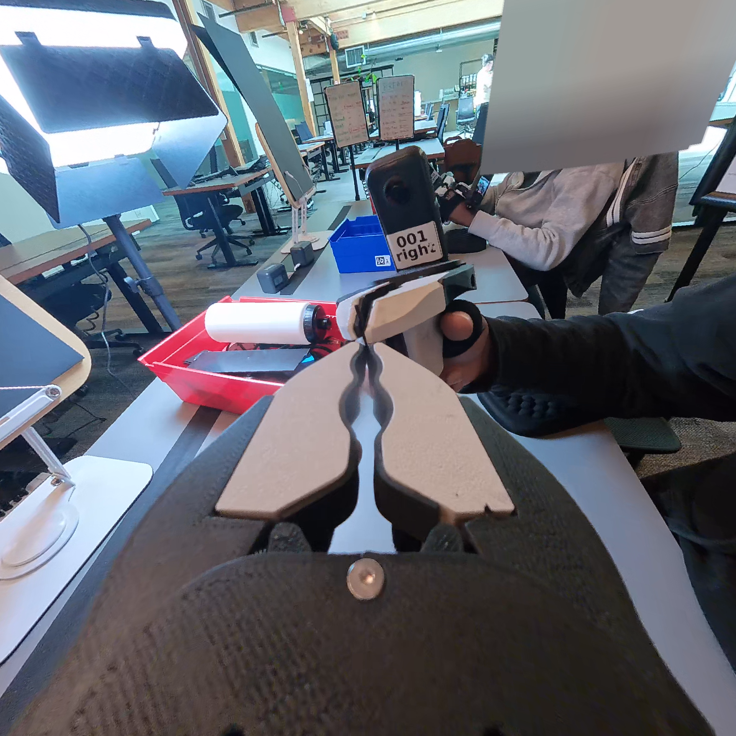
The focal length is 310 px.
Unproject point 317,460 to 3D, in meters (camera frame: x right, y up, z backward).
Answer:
(-0.012, -0.022, -0.075)

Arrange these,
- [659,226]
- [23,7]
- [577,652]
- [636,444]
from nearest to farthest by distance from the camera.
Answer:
[577,652]
[23,7]
[636,444]
[659,226]

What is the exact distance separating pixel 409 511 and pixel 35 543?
0.533 metres

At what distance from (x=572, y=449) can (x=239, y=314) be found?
53.3 centimetres

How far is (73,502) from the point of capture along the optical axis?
41.2 centimetres

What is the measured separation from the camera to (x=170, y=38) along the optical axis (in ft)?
1.133

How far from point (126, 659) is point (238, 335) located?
546mm

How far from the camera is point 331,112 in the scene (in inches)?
79.09

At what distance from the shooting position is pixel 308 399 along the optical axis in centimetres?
9.4

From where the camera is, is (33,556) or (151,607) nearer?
(151,607)

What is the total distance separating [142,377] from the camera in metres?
1.910

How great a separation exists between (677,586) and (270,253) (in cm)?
379.4

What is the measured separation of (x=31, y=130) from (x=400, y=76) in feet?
7.574

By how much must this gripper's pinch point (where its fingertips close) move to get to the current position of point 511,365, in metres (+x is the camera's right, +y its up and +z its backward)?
(0.140, -0.006, -0.156)

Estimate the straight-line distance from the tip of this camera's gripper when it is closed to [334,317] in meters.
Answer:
0.423

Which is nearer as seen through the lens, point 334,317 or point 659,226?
point 334,317

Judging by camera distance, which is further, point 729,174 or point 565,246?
point 565,246

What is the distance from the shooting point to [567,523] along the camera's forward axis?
0.205 feet

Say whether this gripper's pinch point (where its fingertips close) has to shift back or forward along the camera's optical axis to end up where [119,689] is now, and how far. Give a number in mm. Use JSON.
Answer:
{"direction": "back", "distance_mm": 105}

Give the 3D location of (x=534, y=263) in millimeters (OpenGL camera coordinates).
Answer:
(461, 288, -852)

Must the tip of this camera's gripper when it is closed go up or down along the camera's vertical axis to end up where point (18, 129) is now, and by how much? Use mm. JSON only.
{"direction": "up", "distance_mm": 225}

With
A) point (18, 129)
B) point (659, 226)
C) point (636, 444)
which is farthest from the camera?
point (659, 226)

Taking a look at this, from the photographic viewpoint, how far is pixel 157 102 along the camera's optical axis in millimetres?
333

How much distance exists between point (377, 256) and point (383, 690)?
87.2 cm

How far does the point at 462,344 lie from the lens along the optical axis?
0.628 ft

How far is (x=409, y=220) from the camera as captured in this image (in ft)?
0.776

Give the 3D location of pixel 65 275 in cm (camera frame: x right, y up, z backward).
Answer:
(-145.4, 44.7, -148.5)
